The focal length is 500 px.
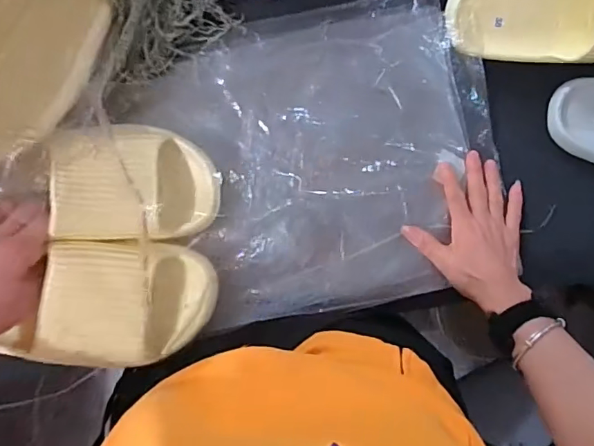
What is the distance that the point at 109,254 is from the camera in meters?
0.440

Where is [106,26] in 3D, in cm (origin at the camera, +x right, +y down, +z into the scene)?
(-16.4, -17.7, 47.0)

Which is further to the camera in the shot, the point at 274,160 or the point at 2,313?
the point at 274,160

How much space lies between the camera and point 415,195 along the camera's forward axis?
1.668 ft

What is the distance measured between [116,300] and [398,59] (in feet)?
1.120

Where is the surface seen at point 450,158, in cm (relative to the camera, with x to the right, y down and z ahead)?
(16.7, -7.0, 51.0)

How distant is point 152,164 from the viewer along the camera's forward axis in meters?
0.456

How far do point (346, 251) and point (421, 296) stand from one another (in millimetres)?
92

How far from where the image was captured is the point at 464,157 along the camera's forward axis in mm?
510

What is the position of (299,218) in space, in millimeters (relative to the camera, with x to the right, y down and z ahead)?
(8, -6, 518)

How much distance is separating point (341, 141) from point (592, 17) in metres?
0.291

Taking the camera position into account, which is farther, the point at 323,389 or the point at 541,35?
the point at 541,35

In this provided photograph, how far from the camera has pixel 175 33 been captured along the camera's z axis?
49.5cm

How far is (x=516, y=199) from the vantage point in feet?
1.636

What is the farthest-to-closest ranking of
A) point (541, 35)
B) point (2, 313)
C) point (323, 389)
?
point (541, 35) → point (2, 313) → point (323, 389)

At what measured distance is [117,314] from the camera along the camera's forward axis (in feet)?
1.447

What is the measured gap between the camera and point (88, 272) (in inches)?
16.94

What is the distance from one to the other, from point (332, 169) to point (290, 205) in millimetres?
57

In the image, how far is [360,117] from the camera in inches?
19.94

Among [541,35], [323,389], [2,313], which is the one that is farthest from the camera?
[541,35]

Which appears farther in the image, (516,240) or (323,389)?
(516,240)

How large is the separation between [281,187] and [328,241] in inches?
2.91

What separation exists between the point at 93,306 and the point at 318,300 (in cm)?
19.7
